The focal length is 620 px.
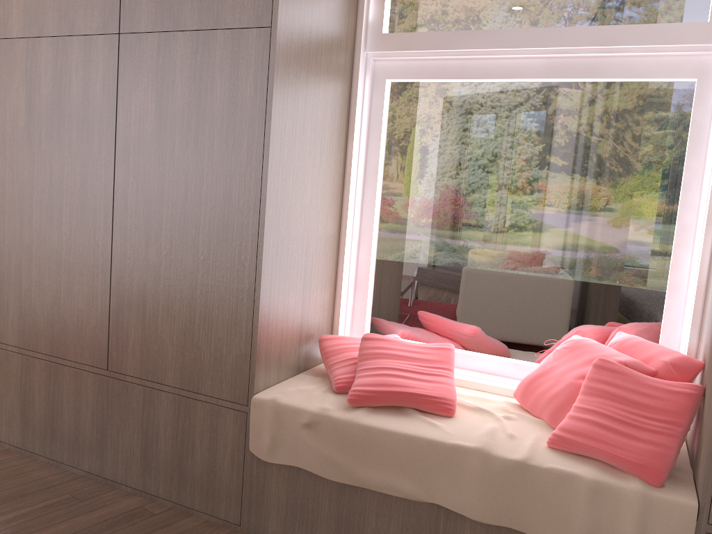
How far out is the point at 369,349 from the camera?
2.35 meters

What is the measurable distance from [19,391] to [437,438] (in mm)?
1916

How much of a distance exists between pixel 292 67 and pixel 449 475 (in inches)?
57.7

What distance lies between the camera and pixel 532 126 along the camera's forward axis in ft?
7.97

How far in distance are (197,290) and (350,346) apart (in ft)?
2.14

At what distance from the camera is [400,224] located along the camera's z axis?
2.69m

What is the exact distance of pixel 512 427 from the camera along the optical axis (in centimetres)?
207

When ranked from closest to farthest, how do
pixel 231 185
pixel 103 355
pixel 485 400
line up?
pixel 231 185
pixel 485 400
pixel 103 355

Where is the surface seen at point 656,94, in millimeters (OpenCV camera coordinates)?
(1092, -628, 2240)

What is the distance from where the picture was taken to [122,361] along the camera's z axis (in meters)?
2.46

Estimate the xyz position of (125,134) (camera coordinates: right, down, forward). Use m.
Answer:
(-0.88, -0.51, 2.36)

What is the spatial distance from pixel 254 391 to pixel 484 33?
1621mm

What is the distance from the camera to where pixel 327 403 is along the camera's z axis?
2143 mm

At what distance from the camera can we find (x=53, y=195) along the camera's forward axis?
255 centimetres

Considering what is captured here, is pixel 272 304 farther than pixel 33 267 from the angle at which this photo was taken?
No

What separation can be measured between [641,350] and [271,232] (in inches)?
52.4

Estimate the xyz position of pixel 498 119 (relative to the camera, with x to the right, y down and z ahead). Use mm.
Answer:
(572, -592, 2482)

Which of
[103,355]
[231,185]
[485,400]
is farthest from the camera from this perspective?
[103,355]

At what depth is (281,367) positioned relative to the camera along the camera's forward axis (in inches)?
92.9

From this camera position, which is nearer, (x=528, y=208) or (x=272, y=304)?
(x=272, y=304)

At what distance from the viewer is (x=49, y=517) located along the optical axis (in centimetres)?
227

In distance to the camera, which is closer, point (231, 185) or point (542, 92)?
point (231, 185)

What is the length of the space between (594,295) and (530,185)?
495mm
